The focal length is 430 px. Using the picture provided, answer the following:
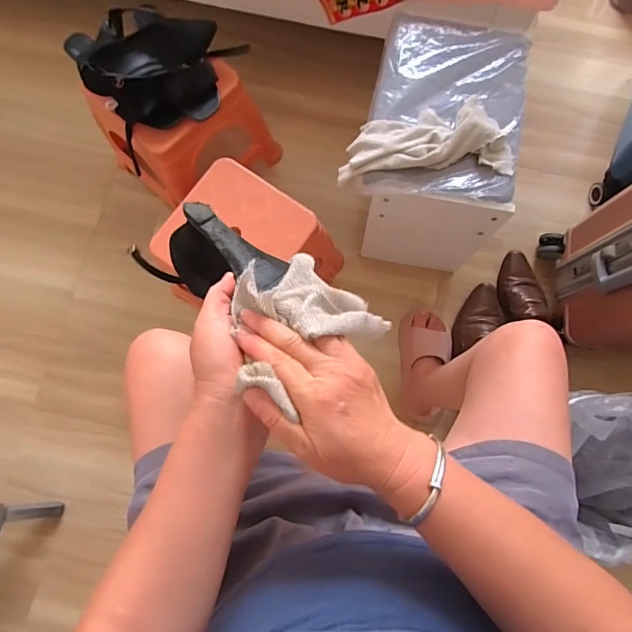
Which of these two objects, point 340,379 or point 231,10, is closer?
point 340,379

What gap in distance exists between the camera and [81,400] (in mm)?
1043

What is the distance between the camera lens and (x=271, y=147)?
40.76 inches

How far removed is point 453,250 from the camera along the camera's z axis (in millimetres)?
941

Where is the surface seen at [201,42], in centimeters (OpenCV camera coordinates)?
(-19.9, -48.6, 77.3)

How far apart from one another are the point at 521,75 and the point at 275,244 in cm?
49.5

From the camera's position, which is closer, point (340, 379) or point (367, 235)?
point (340, 379)

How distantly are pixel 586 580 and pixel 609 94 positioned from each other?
1395 millimetres

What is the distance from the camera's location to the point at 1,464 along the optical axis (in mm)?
995

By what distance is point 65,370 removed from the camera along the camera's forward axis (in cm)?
103.2

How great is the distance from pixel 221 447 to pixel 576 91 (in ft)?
4.822

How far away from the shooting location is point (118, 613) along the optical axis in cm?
25.9

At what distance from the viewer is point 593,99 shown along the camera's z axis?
1208 millimetres

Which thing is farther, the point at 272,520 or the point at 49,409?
the point at 49,409

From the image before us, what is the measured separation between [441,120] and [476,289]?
42.7cm

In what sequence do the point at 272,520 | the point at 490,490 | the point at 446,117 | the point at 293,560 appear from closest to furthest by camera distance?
the point at 490,490, the point at 293,560, the point at 272,520, the point at 446,117

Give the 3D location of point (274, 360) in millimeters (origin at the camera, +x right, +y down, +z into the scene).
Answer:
(-26, 29, 288)

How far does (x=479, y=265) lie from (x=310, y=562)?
0.839 m

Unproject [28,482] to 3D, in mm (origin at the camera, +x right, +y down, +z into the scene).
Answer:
(-628, 366, 1000)

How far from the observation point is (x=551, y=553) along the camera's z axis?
0.257m

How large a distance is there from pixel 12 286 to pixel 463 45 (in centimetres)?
104.1

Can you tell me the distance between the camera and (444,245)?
37.30 inches

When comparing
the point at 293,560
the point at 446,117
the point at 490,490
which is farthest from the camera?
the point at 446,117
